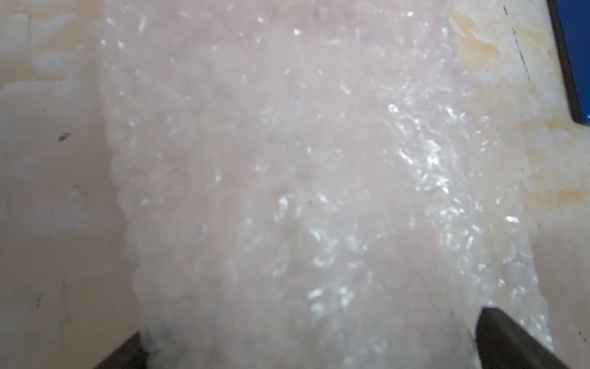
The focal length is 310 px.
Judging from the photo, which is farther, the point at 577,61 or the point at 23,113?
the point at 577,61

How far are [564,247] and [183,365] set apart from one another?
0.235 metres

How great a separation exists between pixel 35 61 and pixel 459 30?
23.7 cm

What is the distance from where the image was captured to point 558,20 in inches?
8.94

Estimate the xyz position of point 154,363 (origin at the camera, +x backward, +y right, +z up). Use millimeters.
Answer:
(-94, -38, -45)

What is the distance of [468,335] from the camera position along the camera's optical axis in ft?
0.419

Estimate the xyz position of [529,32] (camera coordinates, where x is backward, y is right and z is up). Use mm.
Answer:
(-222, 192, 116)

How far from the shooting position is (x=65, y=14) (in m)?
0.136

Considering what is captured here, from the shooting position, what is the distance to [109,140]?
0.439ft

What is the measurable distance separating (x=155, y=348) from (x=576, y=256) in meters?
0.253

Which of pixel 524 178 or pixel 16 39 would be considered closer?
pixel 16 39

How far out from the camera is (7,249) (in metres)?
0.122

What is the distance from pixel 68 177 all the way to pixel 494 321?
6.07 inches

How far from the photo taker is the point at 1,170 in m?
0.124

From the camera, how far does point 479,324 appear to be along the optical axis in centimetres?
9.3

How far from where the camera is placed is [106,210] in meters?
0.131

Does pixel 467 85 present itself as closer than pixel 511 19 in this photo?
Yes

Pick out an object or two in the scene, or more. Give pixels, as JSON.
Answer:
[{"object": "bubble wrap", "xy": [289, 145]}]
